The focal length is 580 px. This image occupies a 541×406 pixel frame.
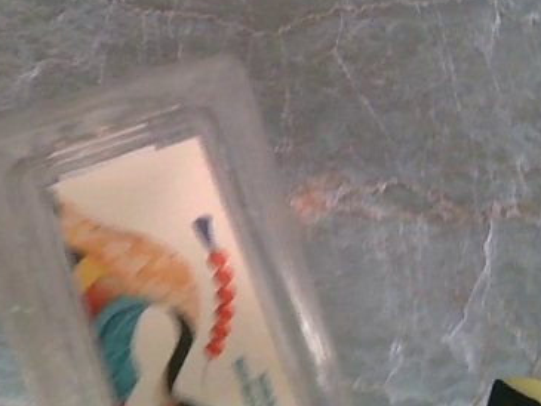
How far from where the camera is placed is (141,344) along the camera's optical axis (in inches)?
3.83

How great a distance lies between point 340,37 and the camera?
0.168 metres

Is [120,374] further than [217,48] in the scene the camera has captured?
No

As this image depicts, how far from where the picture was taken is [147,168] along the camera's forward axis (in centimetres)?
9.9

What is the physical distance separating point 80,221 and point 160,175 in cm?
1.6

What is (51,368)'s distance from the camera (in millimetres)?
145

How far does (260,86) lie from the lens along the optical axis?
161mm

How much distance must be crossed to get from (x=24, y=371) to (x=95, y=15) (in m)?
0.093

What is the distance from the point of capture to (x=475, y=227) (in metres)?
0.186

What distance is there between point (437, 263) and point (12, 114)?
0.128 m

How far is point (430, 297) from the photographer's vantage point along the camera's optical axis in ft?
0.597

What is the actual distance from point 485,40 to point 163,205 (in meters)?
0.128

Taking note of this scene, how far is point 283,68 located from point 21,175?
76 mm

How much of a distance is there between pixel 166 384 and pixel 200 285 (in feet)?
0.060

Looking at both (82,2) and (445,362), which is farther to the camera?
(445,362)

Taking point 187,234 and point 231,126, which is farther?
point 231,126

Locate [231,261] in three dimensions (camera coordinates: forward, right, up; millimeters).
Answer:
(103, -7, -10)

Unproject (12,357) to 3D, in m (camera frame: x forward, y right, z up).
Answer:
(0.141, -0.066, -0.040)

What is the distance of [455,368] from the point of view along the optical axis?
0.186m

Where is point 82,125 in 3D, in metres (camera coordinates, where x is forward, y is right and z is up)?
(0.145, -0.048, 0.020)

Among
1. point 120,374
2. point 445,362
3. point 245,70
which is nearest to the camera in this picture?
point 120,374

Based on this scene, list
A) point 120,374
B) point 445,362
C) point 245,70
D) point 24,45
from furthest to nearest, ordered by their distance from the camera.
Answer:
point 445,362 > point 245,70 > point 24,45 > point 120,374

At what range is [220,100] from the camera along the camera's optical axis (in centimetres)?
15.7
